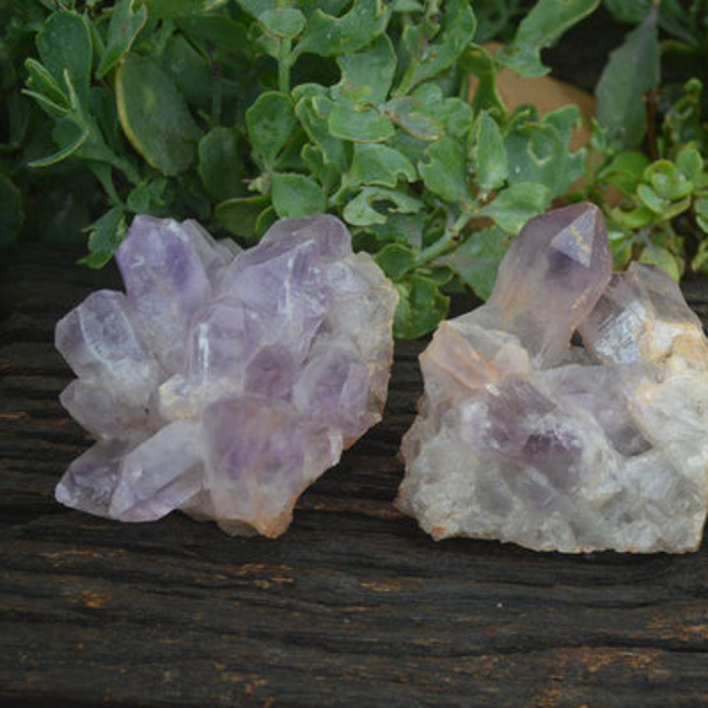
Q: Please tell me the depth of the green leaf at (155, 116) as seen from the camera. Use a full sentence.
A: The distance from the camera to the green leaf at (155, 116) comes out to 525 mm.
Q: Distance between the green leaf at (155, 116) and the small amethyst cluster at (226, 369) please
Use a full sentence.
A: The Euclidean distance from the green leaf at (155, 116) to the small amethyst cluster at (226, 369) measures 87 mm.
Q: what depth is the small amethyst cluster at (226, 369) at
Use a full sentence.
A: The distance from the camera to the small amethyst cluster at (226, 369) is 476 mm.
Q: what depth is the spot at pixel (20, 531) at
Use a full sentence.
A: Seen from the camera, the spot at pixel (20, 531) lies at a depth of 482 mm.
